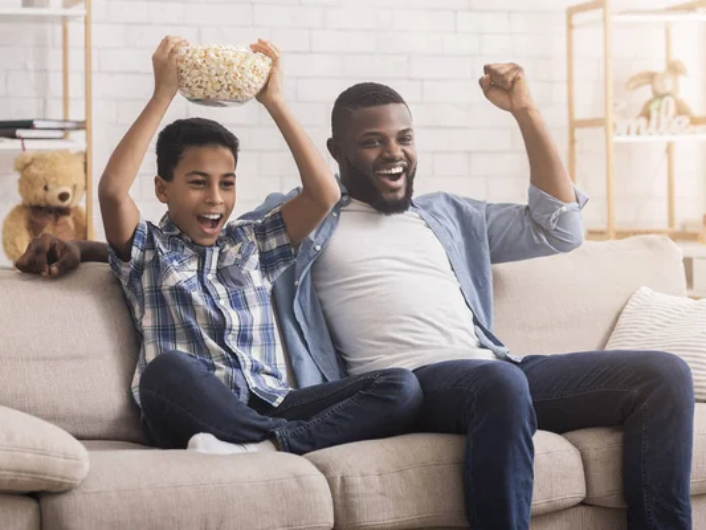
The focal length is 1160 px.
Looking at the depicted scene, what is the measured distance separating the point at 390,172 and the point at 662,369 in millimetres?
777

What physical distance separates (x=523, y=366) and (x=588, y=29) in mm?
2350

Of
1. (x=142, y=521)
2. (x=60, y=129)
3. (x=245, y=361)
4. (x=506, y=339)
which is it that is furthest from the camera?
(x=60, y=129)

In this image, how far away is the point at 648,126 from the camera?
4.35m

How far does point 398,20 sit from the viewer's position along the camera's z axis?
14.1 feet

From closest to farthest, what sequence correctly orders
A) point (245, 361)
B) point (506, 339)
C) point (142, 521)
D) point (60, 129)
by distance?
point (142, 521) → point (245, 361) → point (506, 339) → point (60, 129)

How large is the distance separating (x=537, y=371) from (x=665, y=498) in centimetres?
39

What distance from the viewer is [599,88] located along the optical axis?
14.9ft

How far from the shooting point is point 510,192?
14.6 ft

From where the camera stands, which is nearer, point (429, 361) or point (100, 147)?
point (429, 361)

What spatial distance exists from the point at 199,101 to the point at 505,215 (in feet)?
2.86

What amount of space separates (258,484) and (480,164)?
2.60m

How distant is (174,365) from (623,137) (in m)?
2.51

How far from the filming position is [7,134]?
373 cm

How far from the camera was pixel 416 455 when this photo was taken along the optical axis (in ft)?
7.05

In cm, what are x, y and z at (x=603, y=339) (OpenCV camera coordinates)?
(63, 19, 291)

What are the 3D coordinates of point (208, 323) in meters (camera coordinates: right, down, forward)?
(-0.30, 0.12, 2.38)

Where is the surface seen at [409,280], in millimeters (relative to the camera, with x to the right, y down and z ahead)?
(128, 34, 2605)

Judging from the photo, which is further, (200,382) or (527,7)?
(527,7)

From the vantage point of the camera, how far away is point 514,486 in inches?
82.1

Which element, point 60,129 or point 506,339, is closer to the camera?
point 506,339

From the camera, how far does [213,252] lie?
2473 millimetres

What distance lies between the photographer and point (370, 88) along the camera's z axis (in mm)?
2756
